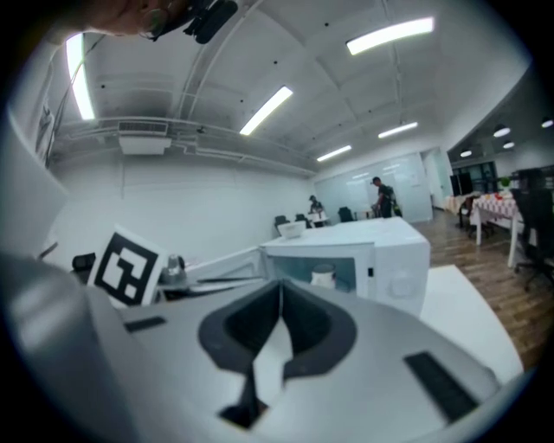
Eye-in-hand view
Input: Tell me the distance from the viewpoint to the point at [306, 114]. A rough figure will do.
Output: The depth is 10 feet.
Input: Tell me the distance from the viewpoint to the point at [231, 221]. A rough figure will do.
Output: The depth is 10 feet.
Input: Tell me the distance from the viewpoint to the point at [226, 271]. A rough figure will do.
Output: The depth is 1 foot.
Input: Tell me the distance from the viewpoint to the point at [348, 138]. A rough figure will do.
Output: The depth is 14 feet.
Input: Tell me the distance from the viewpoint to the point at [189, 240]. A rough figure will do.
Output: The depth is 8 feet.
